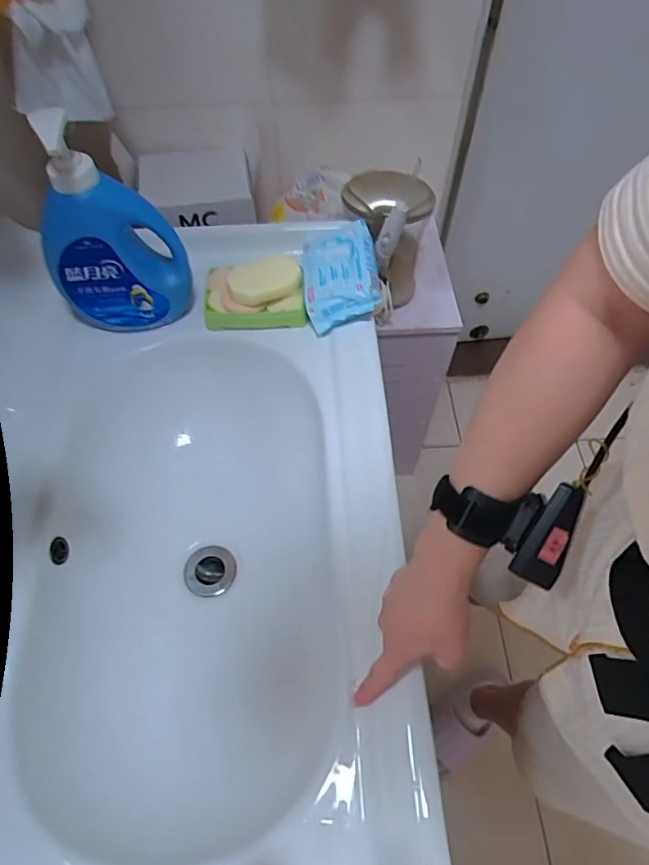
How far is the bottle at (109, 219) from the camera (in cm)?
56.7
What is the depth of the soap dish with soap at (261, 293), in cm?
66.1
